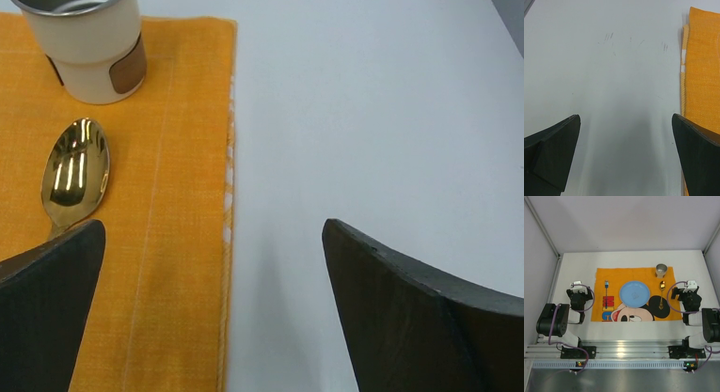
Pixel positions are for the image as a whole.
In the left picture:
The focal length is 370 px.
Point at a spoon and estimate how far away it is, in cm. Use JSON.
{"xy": [75, 173], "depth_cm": 22.0}
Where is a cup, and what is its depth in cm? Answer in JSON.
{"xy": [82, 23], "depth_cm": 21.3}
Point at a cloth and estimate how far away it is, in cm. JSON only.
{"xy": [181, 168], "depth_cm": 24.7}
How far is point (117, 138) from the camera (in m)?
0.259
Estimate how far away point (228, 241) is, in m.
0.221
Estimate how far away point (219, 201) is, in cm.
23.5
